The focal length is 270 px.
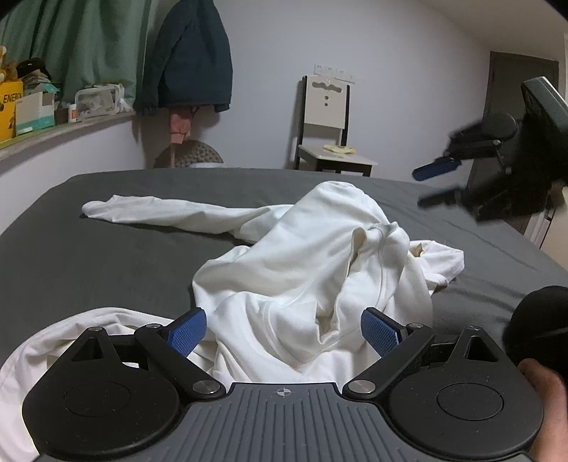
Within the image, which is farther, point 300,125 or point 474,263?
point 300,125

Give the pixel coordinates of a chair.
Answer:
(328, 122)

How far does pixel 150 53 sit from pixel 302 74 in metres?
1.100

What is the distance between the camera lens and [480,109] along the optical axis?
2.183 metres

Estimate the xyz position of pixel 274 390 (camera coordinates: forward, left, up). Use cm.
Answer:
(6.2, 0.2, -3.5)

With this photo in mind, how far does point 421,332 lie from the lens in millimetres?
92

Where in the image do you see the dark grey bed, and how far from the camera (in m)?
(89, 256), 0.315 m

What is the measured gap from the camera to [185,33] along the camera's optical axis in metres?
0.989

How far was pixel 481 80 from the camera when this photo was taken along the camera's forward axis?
1.981 meters

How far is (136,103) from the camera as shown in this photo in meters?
1.110

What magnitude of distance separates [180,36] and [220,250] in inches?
51.97

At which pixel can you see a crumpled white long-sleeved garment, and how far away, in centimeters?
(302, 267), 28.3 centimeters

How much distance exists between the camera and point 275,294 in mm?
274

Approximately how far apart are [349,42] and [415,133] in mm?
1054

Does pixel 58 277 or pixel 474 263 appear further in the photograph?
pixel 474 263

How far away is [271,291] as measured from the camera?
27.6 cm

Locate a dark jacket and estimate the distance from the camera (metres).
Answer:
(192, 60), 1.092 metres

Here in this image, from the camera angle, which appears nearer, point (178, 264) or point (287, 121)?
point (178, 264)

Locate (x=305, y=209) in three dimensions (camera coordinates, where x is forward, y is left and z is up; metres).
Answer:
(0.332, -0.026, 0.052)

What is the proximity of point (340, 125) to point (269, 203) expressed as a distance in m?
1.660

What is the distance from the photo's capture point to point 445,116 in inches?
84.36
